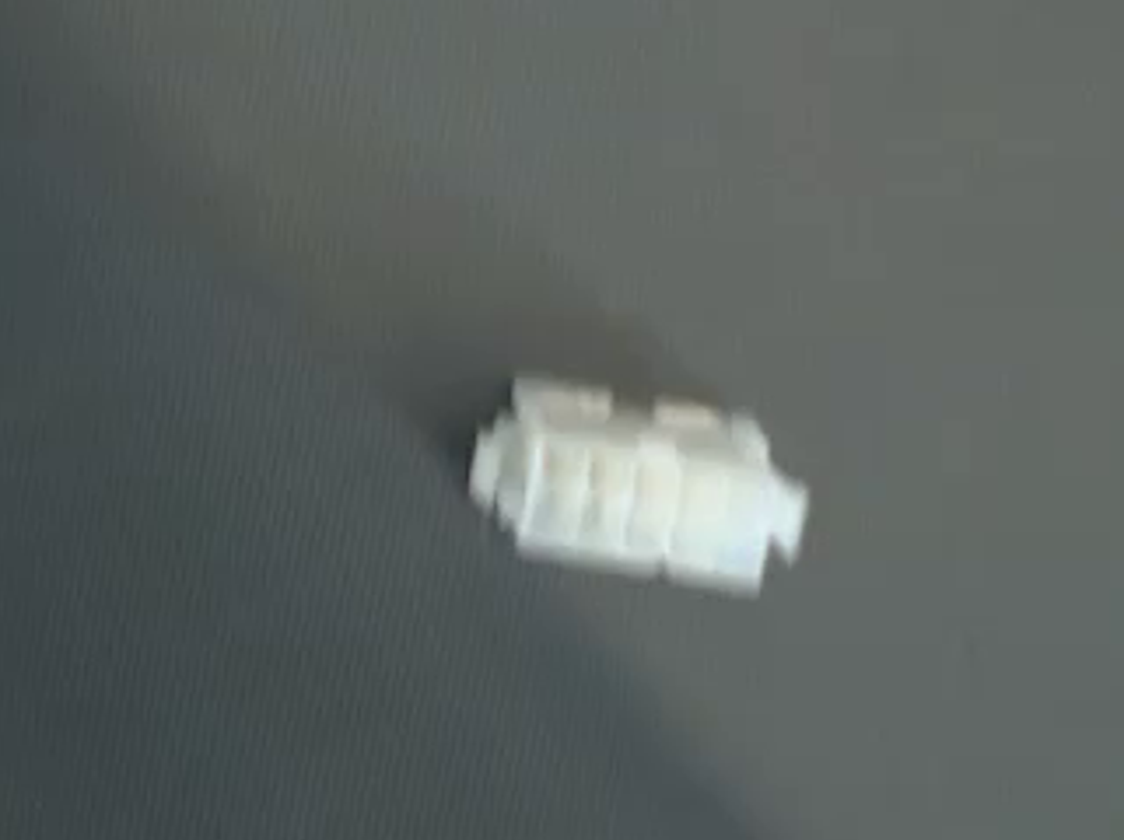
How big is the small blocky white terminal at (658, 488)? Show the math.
True size ≈ 3.1 cm
Edge pixels: (473, 456), (804, 514)
Size in pixels = √((804 − 473)² + (514 − 456)²) = 336 px
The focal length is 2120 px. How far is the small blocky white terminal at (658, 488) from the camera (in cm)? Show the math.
Distance = focal length × true size ÷ size in pixels = 2120 × 3.1 ÷ 336 = 19.6 cm
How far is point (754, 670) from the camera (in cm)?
21.7
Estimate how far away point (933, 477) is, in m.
0.213
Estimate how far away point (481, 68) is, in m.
0.205
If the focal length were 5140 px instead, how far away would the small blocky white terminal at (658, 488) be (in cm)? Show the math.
Distance = focal length × true size ÷ size in pixels = 5140 × 3.1 ÷ 336 = 47.4 cm
